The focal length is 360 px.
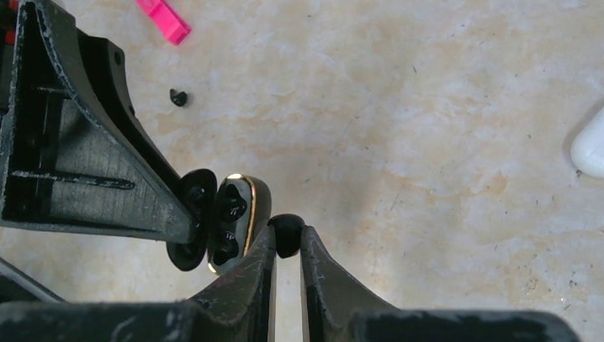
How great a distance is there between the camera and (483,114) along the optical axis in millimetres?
310

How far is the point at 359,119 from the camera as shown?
0.348 m

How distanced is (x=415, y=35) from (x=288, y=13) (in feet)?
0.460

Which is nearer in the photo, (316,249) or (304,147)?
(316,249)

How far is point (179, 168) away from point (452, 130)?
0.284 m

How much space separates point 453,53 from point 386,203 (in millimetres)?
148

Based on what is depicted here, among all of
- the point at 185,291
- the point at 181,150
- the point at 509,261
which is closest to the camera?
the point at 509,261

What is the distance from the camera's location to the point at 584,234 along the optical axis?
10.57 inches

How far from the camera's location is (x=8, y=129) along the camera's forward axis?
15.2 cm

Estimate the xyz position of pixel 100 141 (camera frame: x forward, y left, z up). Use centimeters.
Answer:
(16.7, 9.3, 1.4)

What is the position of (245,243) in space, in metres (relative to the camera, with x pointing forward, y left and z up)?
(0.181, 0.028, -0.036)

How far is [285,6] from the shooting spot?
403mm

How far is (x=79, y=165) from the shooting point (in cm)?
16.7

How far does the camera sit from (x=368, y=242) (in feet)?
1.054

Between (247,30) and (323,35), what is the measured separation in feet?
0.303

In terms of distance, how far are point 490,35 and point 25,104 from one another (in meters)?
0.341

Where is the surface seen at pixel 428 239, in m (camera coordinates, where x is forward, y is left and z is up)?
(0.305, -0.107, -0.058)

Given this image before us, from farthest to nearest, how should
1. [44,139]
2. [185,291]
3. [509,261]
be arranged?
[185,291] > [509,261] > [44,139]

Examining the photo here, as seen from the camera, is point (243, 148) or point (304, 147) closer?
point (304, 147)

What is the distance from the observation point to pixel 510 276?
0.279 metres

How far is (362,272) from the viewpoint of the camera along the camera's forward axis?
1.041ft

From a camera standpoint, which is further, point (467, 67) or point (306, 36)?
point (306, 36)

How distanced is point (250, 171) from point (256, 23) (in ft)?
0.555
